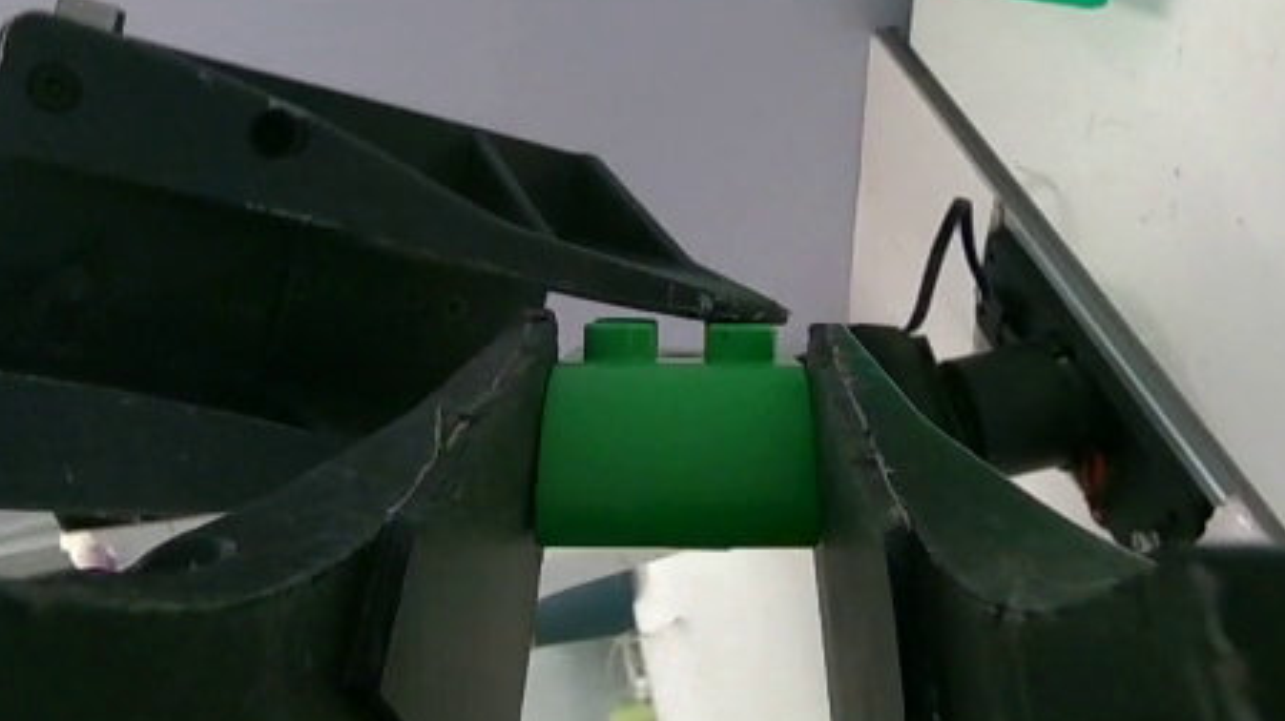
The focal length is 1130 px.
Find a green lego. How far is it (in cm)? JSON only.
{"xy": [676, 447], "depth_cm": 12.8}
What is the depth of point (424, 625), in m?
0.082
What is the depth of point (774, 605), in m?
2.284
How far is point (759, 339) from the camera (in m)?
0.141
